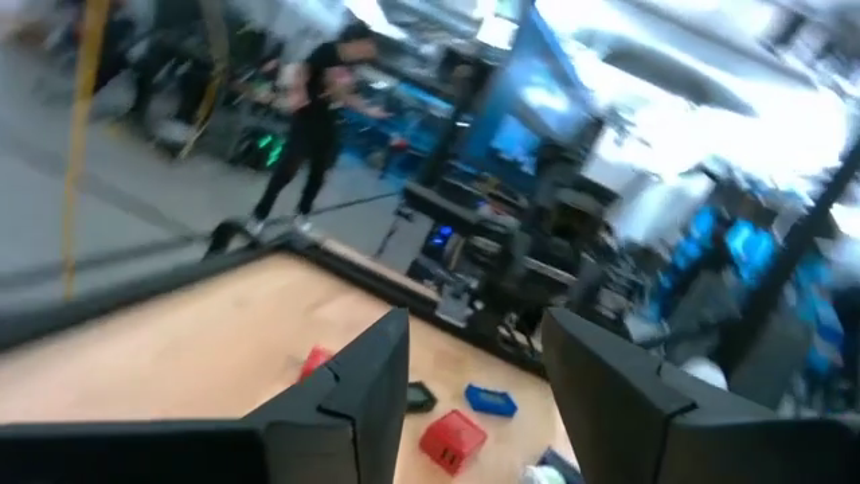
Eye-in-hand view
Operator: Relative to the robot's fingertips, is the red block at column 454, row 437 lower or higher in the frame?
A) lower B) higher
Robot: A
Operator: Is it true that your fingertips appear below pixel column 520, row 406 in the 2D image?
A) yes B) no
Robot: B
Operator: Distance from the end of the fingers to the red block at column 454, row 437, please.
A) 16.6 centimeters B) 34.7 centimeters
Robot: B
